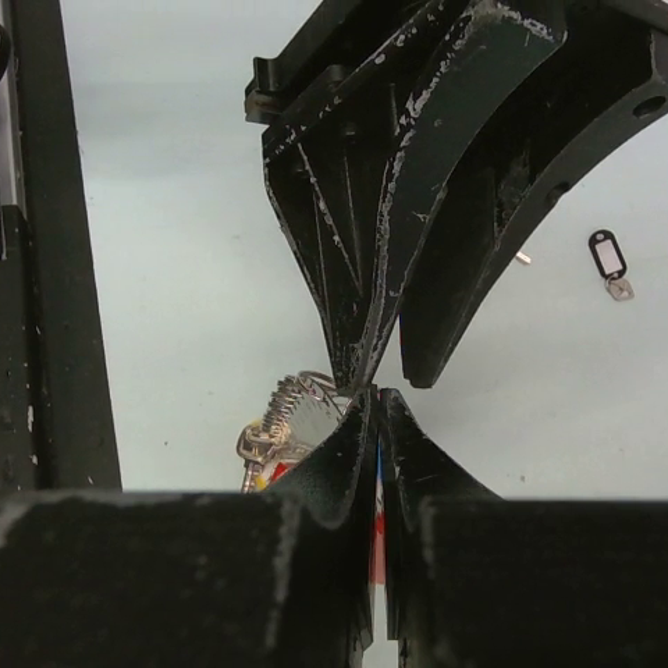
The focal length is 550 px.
**The black-tagged key @ (608, 259), relative to the gripper: left side or right side? Format: JSON**
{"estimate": "right"}

**Ignoring left-right and up-down, how far ahead of the fingers along the tool axis is the black-tagged key @ (608, 259)? (in m) Format: JSON**
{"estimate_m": 0.27}

